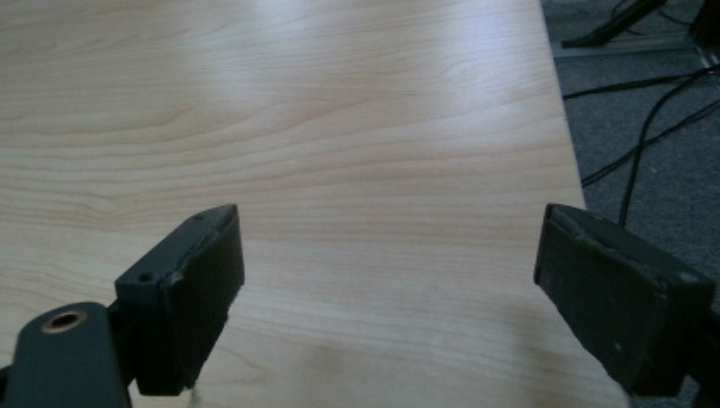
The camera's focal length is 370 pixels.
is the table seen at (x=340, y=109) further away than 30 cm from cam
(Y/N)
N
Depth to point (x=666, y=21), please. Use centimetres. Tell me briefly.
From the lens, point (x=666, y=21) is about 128.1 cm away.
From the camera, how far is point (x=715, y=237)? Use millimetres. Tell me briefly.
From where the picture was taken, point (x=715, y=237) is about 832 mm away.
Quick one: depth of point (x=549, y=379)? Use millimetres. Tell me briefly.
Looking through the camera, point (x=549, y=379) is about 101 mm away.
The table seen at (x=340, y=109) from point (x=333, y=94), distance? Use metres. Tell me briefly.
The straight-line distance between the table seen at (x=340, y=109) and point (x=333, y=94) is 0.014 m.
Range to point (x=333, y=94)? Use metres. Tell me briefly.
Point (x=333, y=94) has a depth from the camera of 0.198 m.
